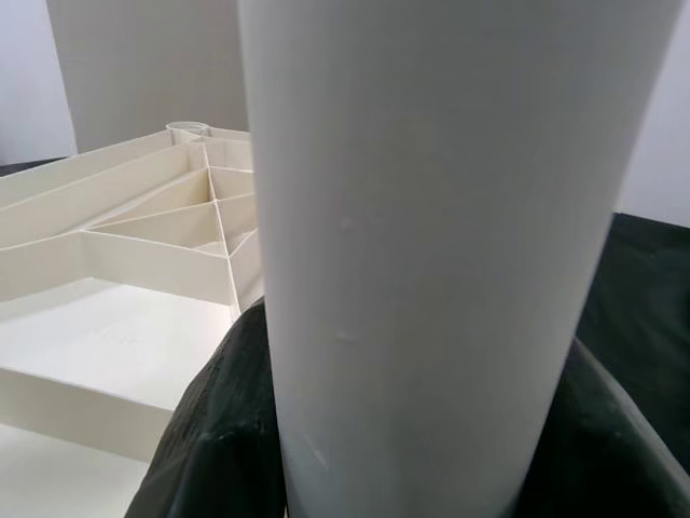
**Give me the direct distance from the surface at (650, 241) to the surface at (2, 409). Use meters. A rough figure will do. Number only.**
0.51

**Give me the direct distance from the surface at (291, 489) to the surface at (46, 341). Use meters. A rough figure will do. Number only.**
0.23

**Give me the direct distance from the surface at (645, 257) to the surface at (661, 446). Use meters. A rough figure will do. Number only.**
0.45

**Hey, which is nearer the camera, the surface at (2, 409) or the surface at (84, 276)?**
surface at (2, 409)

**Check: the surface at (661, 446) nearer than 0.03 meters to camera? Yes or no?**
No.

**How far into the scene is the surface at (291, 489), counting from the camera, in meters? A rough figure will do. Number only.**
0.06

